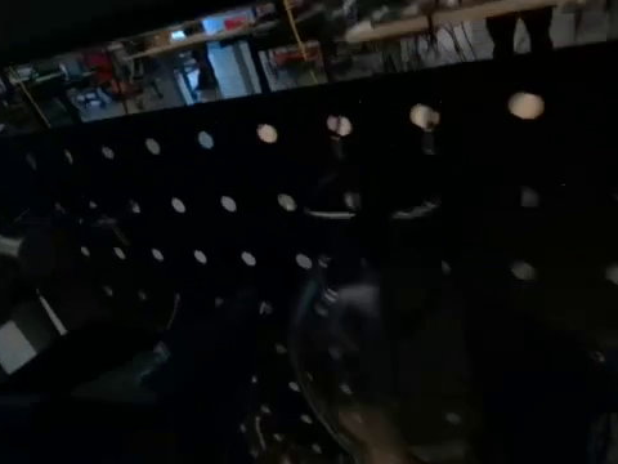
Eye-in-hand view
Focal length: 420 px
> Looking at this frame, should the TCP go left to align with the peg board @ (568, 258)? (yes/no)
No
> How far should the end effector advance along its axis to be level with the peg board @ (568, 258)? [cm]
4.3 centimetres
